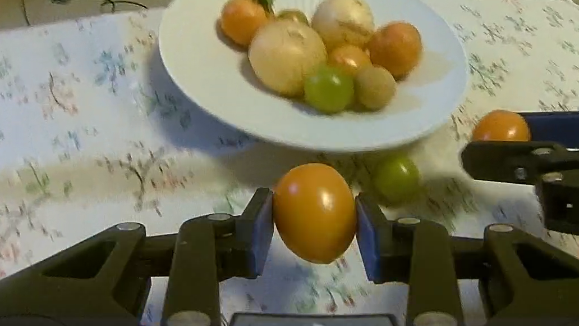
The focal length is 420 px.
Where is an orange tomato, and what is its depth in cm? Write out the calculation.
Location: (315, 212)
Edges: (314, 163), (314, 262)
Size in pixels = 262 - 163 = 99 px
Physical size ~ 3.6 cm
Depth = focal length * physical size / size in pixels = 420 * 3.6 / 99 = 15.3 cm
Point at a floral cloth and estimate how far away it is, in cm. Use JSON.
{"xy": [34, 139], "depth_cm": 21.4}
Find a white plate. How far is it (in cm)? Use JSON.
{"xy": [215, 76], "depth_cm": 25.8}
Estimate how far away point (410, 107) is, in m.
0.256
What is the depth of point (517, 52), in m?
0.360
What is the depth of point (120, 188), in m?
0.211
